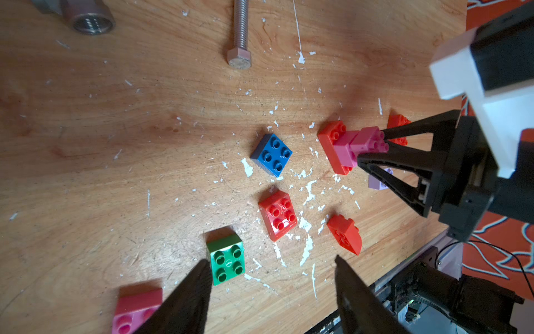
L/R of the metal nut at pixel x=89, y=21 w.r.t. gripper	left
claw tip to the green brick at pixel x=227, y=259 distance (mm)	96
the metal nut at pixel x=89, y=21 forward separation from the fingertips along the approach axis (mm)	89
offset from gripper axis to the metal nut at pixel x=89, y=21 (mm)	121 left, then 110 up
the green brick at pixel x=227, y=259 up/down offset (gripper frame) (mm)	68 down
